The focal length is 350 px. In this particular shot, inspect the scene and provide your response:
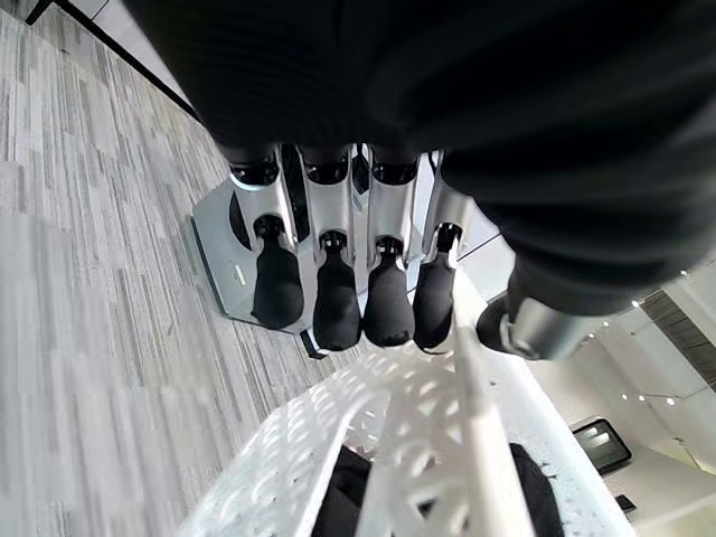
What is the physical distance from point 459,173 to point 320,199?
0.229ft

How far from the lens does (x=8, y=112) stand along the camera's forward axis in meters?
0.889

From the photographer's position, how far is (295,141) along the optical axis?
3.03 inches

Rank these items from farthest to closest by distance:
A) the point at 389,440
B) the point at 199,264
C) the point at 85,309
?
the point at 199,264, the point at 85,309, the point at 389,440

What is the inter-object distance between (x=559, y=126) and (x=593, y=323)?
0.187 feet

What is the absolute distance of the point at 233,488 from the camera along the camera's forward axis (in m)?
0.164

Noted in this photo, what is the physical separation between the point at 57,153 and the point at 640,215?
131.5cm

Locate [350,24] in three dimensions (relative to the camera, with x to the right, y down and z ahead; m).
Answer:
(-0.002, -0.040, 0.052)

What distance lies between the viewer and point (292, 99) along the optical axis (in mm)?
66

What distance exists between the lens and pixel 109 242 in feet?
3.110

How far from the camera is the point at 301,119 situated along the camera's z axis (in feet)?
0.230

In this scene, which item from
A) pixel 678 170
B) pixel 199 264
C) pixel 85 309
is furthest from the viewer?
pixel 199 264

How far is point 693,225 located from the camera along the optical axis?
60 millimetres

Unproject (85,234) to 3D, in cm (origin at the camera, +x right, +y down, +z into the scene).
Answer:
(-71.9, -14.1, 90.0)

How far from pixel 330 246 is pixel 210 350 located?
1.034 m

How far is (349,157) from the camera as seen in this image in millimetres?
121

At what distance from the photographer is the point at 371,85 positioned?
60 mm

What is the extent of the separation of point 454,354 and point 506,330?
23 mm

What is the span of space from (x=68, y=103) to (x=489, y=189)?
1.487m

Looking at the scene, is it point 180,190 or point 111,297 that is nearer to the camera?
point 111,297

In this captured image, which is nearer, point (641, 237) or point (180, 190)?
point (641, 237)

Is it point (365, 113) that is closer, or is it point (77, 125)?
point (365, 113)

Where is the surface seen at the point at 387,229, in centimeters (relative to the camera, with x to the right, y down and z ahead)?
(0.9, -2.3, 13.3)
